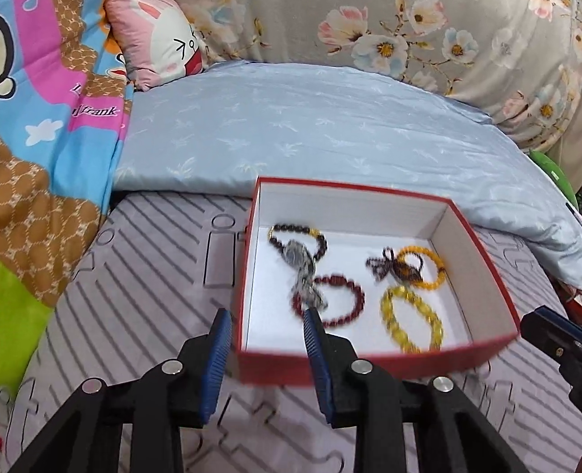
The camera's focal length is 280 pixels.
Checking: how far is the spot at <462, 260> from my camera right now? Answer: Around 262 mm.
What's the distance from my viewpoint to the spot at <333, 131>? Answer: 465 mm.
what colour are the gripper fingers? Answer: Black
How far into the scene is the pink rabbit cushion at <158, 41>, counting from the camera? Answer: The pink rabbit cushion at <158, 41> sits about 575 mm away.
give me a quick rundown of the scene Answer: An open box with a white interior and red outer sides sits on a grey patterned surface, holding several bracelets and a twisted grey item. Behind it are pale blue bedding, a floral cushion and a pink cushion, with a bright giraffe-patterned fabric on the left. Black gripper fingers reach in from the bottom.
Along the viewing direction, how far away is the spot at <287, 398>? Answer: Estimated at 176 mm.
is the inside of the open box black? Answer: No, it's white.
